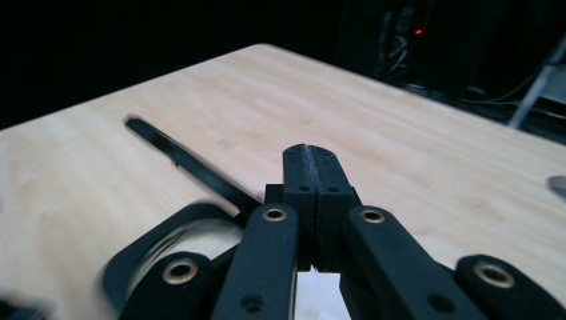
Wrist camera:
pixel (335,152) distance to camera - 32.9 centimetres
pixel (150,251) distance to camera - 23.7 centimetres
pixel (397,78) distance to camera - 154.7 centimetres
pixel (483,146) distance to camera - 33.7 centimetres
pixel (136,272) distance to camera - 22.4 centimetres
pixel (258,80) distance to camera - 46.3 centimetres
